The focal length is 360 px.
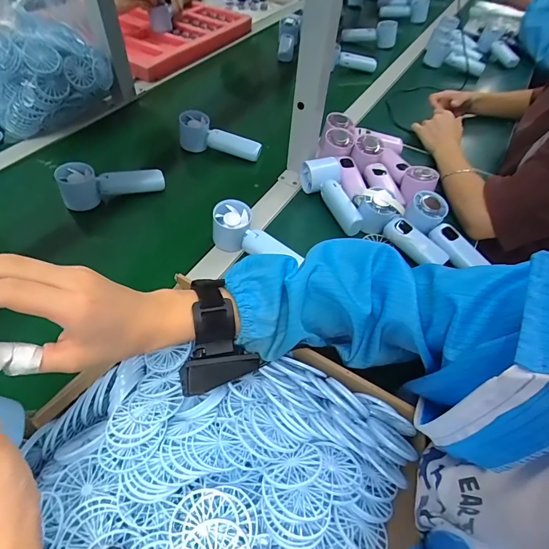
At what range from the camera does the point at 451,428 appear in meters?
0.220

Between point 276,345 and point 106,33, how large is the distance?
67.3 centimetres

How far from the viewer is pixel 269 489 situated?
0.953 feet

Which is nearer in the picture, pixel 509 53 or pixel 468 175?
pixel 468 175

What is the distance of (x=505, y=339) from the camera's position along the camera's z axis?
22.6cm

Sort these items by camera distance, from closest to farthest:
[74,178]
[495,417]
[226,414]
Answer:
[495,417]
[226,414]
[74,178]

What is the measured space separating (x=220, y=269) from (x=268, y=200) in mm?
177

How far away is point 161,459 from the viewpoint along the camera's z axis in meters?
0.302

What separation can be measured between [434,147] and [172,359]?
640 millimetres

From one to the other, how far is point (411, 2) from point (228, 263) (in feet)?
4.718

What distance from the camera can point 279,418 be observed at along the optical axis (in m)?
0.331

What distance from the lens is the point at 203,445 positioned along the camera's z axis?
310 millimetres

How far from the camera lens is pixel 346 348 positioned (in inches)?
14.53

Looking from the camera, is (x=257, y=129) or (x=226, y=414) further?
(x=257, y=129)

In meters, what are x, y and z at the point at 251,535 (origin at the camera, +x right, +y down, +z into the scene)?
(-0.017, 0.195, 0.271)

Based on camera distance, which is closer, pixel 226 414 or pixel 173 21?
pixel 226 414

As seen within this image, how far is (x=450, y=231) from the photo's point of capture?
541 millimetres

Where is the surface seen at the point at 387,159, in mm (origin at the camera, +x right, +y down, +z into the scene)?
(201, -206, 647)

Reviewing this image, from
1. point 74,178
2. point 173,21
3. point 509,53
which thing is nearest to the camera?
point 74,178

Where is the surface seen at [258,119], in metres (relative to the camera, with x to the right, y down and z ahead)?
(-0.055, -0.534, 1.247)

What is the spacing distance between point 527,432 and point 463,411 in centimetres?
3.1

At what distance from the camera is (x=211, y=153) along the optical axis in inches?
27.47

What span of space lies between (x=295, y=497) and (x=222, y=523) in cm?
5.9
